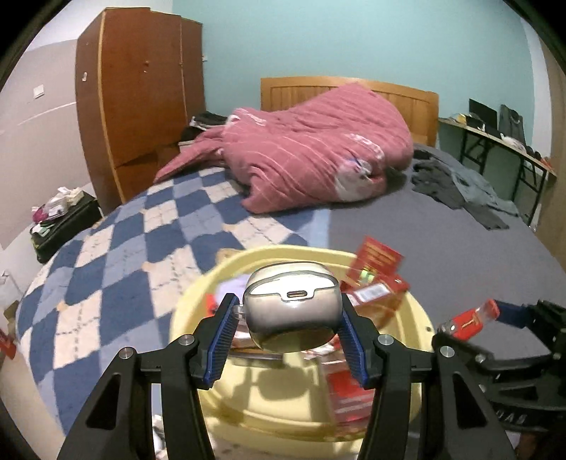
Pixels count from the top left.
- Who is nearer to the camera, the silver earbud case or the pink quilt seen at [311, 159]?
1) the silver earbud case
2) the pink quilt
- 1)
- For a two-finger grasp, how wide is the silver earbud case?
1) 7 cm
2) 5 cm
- 2)
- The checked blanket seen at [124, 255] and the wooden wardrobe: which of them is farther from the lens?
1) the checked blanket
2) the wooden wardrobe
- 2)
